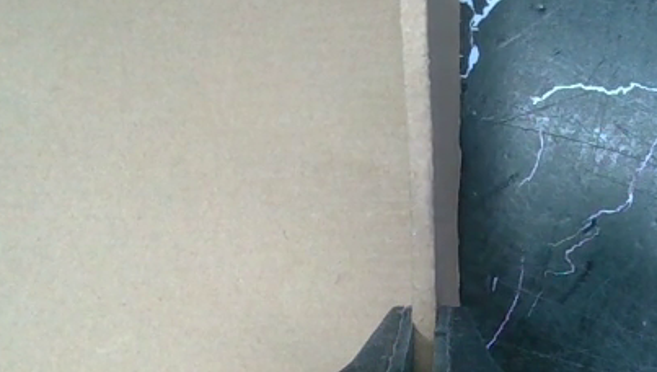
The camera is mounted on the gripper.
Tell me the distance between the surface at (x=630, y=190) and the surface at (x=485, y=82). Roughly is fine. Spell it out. Forty-eight millimetres
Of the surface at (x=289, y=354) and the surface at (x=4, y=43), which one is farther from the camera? The surface at (x=4, y=43)
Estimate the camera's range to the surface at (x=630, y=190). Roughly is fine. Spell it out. One hundred seventy-one millimetres
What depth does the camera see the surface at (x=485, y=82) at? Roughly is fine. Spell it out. One hundred eighty-six millimetres
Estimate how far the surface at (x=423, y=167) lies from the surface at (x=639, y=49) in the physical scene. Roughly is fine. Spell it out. Seventy-nine millimetres
